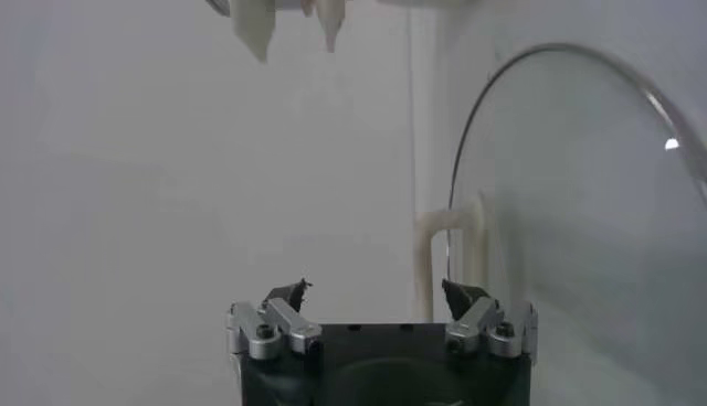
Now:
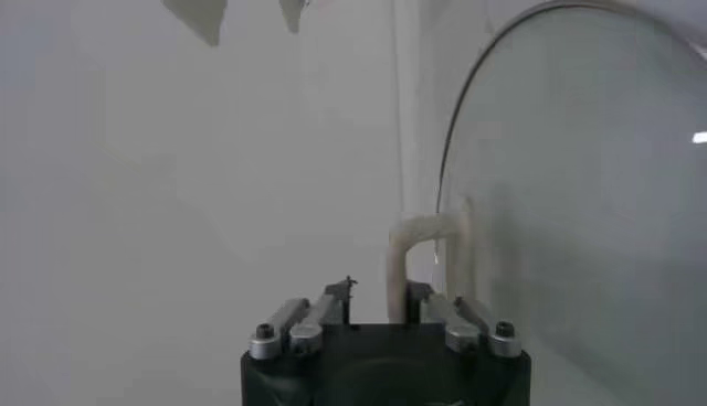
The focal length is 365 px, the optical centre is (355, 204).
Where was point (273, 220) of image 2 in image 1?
[294, 217]
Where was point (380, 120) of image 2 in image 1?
[395, 127]
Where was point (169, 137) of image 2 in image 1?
[201, 139]
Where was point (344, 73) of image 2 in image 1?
[362, 83]
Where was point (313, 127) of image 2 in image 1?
[332, 132]
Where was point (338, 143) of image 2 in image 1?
[355, 148]
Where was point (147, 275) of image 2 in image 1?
[177, 265]
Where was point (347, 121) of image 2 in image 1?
[364, 128]
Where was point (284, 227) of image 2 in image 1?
[304, 224]
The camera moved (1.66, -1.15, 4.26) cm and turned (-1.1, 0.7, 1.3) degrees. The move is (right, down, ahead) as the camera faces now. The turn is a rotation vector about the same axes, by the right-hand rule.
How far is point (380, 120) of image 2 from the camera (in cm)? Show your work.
Same point in image 1: (395, 127)
Lens distortion: small
With the camera's turn undone = (395, 127) rotated by (1.1, -0.7, -1.3) degrees = (389, 119)
Parallax in x = 389 - 380 = 9 px, too small to triangulate
Depth by eye ≈ 55.4 cm
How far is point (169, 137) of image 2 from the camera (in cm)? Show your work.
Same point in image 1: (201, 139)
Lens distortion: small
With the camera's turn undone = (201, 139) rotated by (1.1, -0.7, -1.3) degrees = (194, 135)
Parallax in x = 194 - 169 = 25 px
Pixels from centre = 194 - 355 = -161 px
Depth = (focal length × move right - pixels from centre × move ahead) / parallax = (365 × 1.66 - (-161) × 4.26) / 25 = (605.9 - (-685.86)) / 25 = 1291.76 / 25 = 51.7 cm
